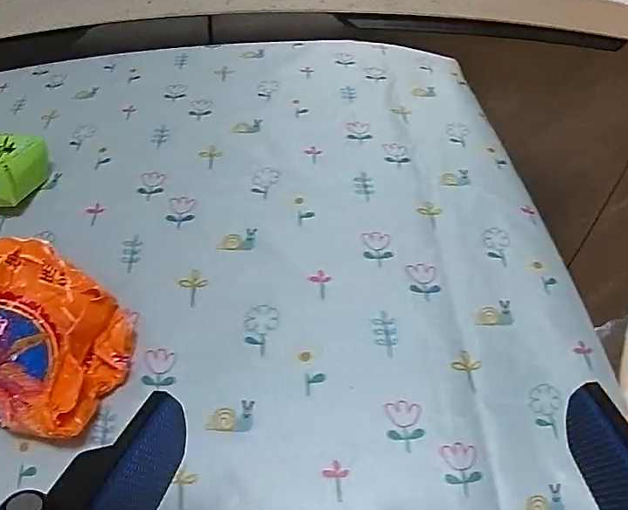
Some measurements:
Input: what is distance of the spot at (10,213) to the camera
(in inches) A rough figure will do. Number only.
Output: 11
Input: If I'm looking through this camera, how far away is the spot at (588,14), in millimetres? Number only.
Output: 418
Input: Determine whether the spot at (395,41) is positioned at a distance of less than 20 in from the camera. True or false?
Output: True
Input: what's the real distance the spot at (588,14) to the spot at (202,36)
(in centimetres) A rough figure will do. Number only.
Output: 35
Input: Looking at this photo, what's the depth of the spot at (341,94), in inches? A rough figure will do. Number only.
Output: 15
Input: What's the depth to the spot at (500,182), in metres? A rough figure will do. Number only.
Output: 0.32
